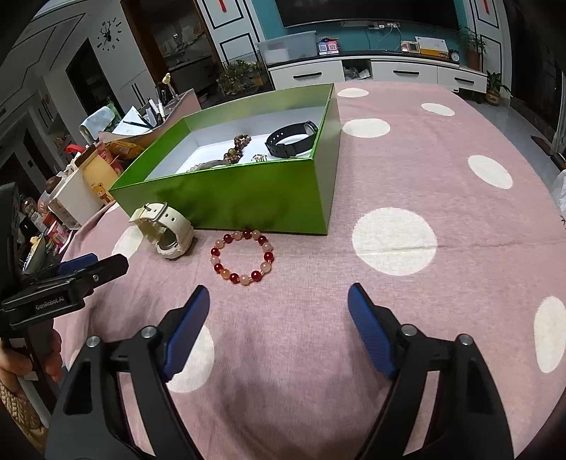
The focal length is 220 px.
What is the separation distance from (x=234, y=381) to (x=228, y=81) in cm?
212.9

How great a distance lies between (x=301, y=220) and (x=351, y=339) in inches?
3.78

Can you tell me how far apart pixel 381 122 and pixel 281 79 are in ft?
5.38

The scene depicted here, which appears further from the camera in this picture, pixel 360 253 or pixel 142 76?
pixel 142 76

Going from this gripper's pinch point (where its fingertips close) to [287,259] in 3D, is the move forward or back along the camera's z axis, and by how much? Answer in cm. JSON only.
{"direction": "forward", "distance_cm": 4.6}

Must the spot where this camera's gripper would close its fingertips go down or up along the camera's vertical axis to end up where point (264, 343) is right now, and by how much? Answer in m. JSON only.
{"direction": "down", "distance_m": 0.041}

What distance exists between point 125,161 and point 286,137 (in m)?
0.45

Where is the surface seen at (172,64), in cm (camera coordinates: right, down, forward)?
(-185.8, -283.6, 259.7)

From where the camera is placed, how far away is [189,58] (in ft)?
9.33

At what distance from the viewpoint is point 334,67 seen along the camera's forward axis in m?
1.34

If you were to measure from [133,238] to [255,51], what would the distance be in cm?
211.2

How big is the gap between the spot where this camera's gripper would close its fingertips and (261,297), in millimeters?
36

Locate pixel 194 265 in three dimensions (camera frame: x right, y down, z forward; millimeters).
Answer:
(-83, 35, 197)

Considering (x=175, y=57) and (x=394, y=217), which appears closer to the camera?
(x=394, y=217)

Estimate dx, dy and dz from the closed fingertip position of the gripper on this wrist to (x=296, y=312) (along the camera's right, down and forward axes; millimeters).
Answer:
(11, 21, 14)

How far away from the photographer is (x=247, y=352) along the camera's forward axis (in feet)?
0.43

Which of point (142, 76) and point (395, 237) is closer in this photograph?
point (395, 237)

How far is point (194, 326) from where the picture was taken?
9.0 cm

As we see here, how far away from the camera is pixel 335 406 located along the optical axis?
95mm

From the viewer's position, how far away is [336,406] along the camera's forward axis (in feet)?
0.31

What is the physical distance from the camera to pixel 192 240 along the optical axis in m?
0.21

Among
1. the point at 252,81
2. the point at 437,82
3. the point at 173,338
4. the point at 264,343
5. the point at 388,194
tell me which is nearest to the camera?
the point at 173,338

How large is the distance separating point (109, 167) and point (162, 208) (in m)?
0.35

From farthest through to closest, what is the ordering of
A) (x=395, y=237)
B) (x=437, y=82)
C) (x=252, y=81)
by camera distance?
(x=252, y=81)
(x=437, y=82)
(x=395, y=237)

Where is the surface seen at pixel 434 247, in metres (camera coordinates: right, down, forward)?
(0.123, 0.014, 0.141)

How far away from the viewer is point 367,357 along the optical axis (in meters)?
0.11

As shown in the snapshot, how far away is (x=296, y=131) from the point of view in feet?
0.94
